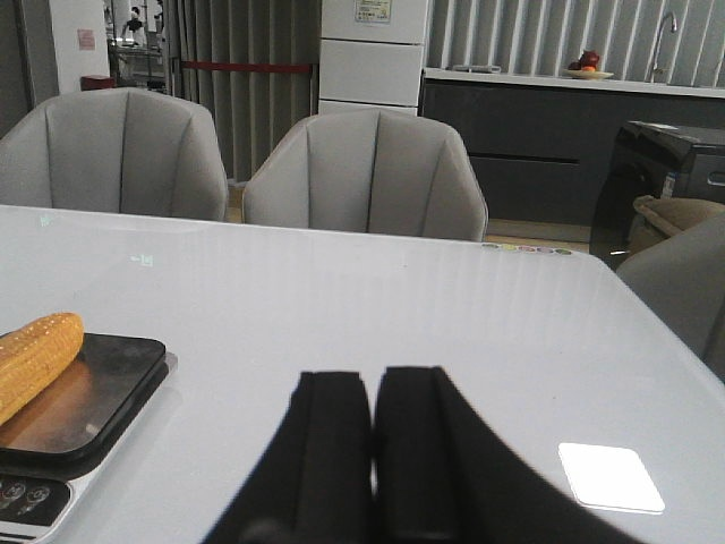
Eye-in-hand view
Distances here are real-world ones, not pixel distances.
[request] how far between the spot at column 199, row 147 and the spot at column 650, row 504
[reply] 39 in
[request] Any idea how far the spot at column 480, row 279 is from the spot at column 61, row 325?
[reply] 20 in
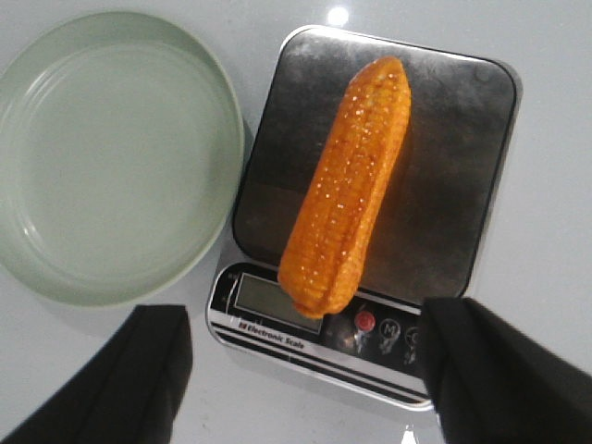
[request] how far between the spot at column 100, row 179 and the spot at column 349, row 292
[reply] 8 in
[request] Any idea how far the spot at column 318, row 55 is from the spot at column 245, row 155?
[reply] 3 in
